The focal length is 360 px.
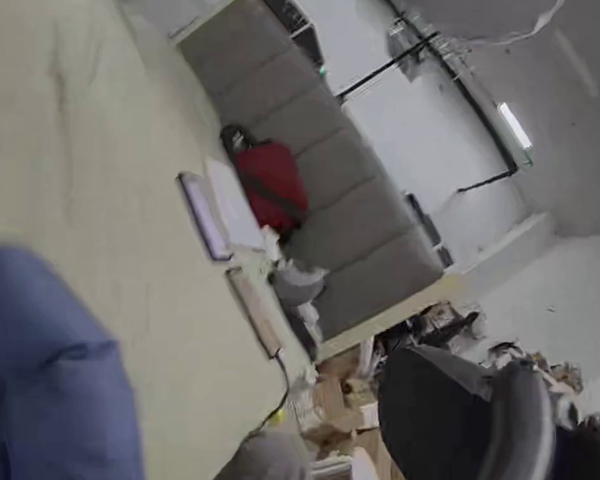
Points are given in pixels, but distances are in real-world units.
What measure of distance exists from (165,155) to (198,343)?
1.087ft

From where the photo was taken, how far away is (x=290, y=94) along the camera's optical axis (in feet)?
3.320

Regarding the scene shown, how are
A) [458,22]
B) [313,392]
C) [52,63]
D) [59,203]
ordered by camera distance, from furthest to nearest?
1. [313,392]
2. [458,22]
3. [52,63]
4. [59,203]

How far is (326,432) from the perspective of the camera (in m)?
1.833

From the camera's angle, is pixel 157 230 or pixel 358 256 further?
pixel 358 256

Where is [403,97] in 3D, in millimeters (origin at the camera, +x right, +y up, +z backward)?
(2085, 2562, -6459)

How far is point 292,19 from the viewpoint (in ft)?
12.565

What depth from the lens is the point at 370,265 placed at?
3.095 feet

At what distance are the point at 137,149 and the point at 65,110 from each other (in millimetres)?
144

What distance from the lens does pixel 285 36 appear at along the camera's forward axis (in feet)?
3.415

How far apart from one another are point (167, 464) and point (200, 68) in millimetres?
1151

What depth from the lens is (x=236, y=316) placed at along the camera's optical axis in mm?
544

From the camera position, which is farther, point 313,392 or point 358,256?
point 313,392

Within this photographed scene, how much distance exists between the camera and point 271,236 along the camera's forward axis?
0.885 meters

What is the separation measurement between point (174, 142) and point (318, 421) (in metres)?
1.715

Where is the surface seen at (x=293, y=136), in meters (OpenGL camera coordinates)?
(-0.010, 0.292, -1.001)

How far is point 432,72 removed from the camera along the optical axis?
6.305 meters

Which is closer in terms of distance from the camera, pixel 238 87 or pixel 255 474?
pixel 255 474

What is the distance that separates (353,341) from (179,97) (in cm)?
78.3

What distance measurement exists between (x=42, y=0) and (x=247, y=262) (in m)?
0.597

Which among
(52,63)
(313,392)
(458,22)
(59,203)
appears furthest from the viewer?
(313,392)

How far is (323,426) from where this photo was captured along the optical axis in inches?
71.78

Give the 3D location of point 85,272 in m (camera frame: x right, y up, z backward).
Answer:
(-0.178, -0.033, -0.268)
